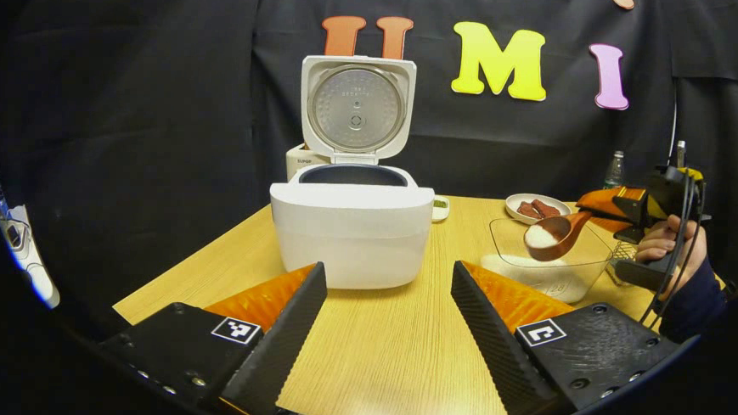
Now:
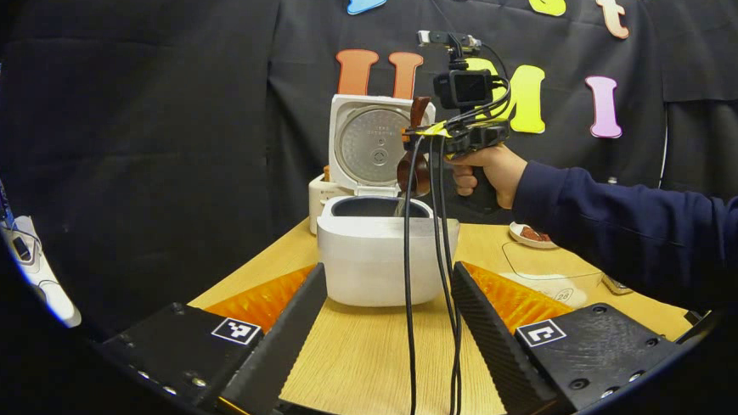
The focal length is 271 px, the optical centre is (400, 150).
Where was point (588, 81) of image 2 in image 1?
[593, 48]
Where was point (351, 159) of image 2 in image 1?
[325, 124]
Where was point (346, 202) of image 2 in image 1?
[318, 170]
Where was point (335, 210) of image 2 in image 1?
[304, 178]
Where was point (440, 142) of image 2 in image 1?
moved
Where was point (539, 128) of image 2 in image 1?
[540, 95]
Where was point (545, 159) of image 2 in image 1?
[546, 128]
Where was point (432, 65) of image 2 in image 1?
[423, 29]
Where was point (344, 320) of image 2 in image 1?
hidden
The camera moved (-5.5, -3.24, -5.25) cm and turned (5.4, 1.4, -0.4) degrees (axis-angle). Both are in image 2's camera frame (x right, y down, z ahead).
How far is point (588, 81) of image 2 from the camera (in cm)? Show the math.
In image 1: (593, 48)
Lens distortion: too large to triangulate
Estimated depth ≈ 84.5 cm
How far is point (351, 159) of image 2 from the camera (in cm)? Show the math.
In image 1: (325, 124)
Lens distortion: small
Corrected for the turn = (325, 124) rotated by (-5.4, -1.4, 0.4) degrees = (318, 149)
Shift in x = 318 − 351 = -33 px
Pixels from centre = 318 − 400 = -82 px
Depth = (focal length × move right − pixels from centre × move ahead) / shift = (271 × (-5.5) − (-82) × (-5.25)) / (-33) = (-1490.5 − 430.5) / (-33) = -1921 / (-33) = 58.2 cm
